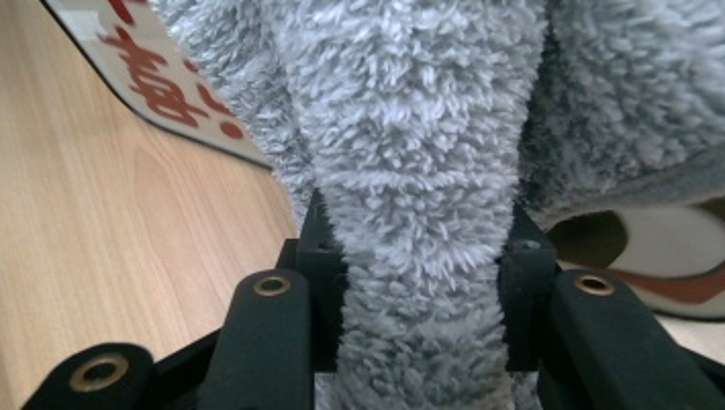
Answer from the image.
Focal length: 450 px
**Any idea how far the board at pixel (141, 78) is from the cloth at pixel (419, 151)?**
7.4 in

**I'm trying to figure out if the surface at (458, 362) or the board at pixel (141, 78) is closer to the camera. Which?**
the surface at (458, 362)

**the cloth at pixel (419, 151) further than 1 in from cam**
yes

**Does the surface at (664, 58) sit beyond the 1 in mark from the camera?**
yes

